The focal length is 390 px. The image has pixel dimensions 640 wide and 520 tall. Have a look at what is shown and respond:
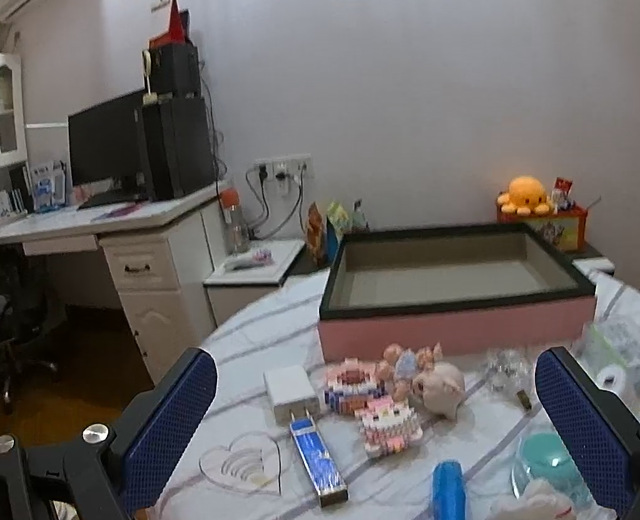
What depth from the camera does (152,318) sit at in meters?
1.29

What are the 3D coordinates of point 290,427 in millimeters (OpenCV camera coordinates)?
(-26, 130, 281)

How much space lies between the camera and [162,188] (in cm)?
132.1

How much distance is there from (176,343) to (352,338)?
1.13 meters

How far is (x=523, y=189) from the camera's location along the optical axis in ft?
3.96

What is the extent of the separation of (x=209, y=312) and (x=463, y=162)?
3.703 feet

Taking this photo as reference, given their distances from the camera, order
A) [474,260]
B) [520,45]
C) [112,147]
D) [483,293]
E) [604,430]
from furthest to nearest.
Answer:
1. [112,147]
2. [520,45]
3. [474,260]
4. [483,293]
5. [604,430]

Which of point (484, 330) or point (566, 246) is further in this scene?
point (566, 246)

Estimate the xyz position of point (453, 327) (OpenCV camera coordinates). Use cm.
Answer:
(12.4, 6.5, 34.3)

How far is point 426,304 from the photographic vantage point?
1.124ft

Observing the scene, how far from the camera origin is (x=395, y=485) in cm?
22.4

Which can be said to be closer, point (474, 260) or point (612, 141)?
point (474, 260)

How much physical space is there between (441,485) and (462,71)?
4.736ft

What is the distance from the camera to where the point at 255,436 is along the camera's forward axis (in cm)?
28.7

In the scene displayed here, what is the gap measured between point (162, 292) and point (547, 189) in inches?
59.77

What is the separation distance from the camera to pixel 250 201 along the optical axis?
5.319 ft

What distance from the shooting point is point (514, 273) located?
1.584ft

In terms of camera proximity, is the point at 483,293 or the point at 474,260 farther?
the point at 474,260

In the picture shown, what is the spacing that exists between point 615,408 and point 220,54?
1.70 m

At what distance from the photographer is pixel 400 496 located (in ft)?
0.71

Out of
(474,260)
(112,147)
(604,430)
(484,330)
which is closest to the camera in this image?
(604,430)

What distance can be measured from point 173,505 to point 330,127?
4.651ft

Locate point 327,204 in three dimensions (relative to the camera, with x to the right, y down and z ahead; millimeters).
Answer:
(29, -226, 1564)
